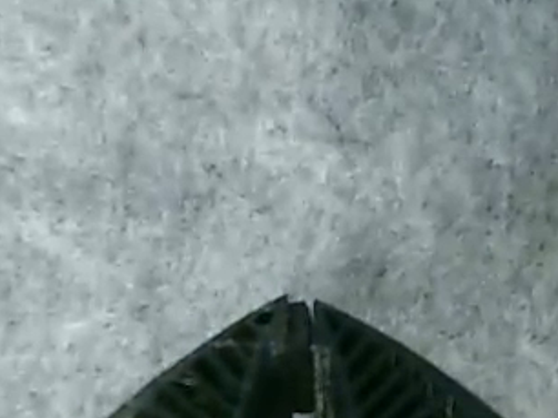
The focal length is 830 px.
Question: Give the depth of the point at (407,207) relative to the camera.
Answer: 13.8 centimeters

Question: Depth ordering question: the point at (177,393) in front of the point at (64,79) relative to the camera? (yes/no)
Answer: yes

Question: Where along the depth axis is the point at (163,101), counting from the camera?
Answer: 13.8 centimeters

Question: At what distance from the camera does the point at (434,177) appear?
Answer: 13.9 centimeters

